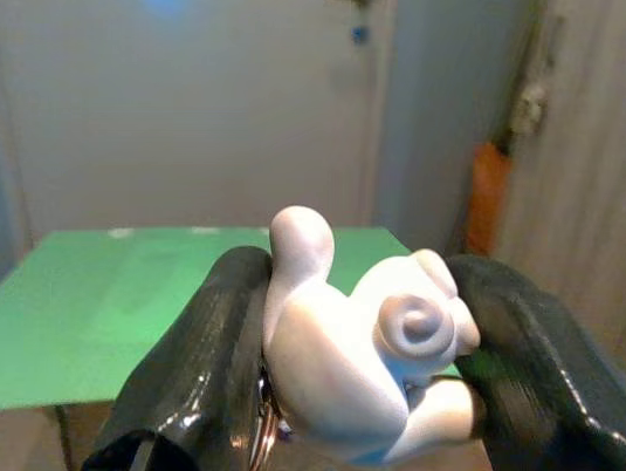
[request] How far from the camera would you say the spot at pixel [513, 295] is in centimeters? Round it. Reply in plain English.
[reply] Somewhere near 8 centimetres.
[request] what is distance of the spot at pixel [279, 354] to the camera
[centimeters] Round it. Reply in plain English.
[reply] The spot at pixel [279, 354] sits about 8 centimetres away.
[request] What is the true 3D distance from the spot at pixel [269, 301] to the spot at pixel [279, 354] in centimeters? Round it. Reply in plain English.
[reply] Just about 1 centimetre.
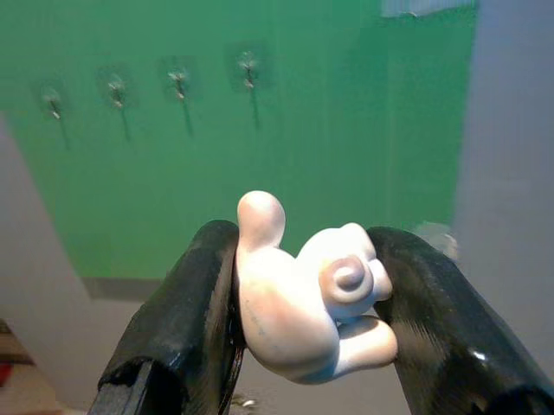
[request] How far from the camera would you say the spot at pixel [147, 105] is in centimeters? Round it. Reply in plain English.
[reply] Somewhere near 43 centimetres.
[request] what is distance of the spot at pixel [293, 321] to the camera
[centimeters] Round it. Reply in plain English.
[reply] The spot at pixel [293, 321] sits about 7 centimetres away.
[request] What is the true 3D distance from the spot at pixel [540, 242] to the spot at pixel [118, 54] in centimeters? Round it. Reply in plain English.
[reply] Just about 57 centimetres.
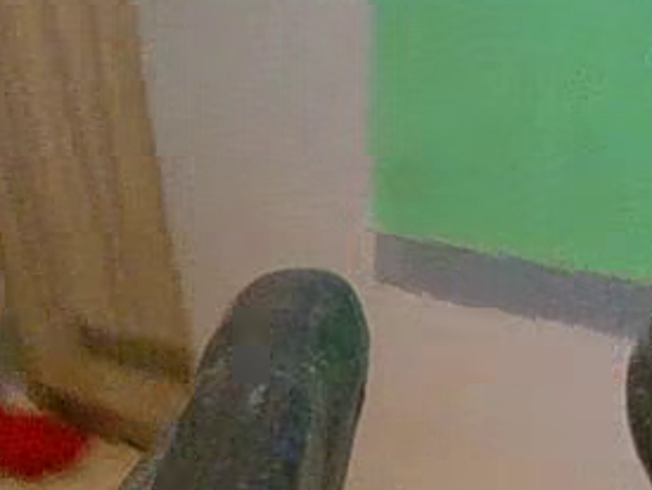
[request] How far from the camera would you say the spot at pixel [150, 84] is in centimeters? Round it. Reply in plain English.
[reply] Somewhere near 96 centimetres.
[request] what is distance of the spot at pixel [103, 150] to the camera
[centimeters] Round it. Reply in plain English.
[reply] The spot at pixel [103, 150] sits about 121 centimetres away.
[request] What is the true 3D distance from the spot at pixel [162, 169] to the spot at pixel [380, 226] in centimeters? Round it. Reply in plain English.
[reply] Just about 25 centimetres.
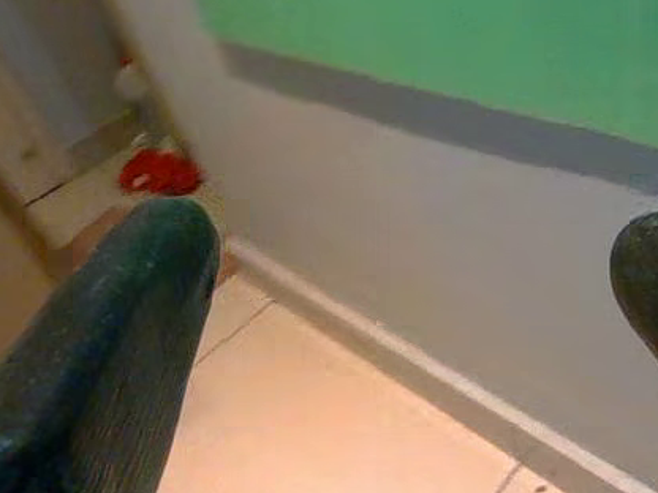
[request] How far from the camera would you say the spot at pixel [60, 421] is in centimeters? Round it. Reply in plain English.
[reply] Somewhere near 6 centimetres.
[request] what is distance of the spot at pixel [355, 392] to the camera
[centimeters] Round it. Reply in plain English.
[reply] The spot at pixel [355, 392] sits about 99 centimetres away.
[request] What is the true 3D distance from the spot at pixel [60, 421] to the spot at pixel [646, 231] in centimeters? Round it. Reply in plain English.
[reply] Just about 8 centimetres.
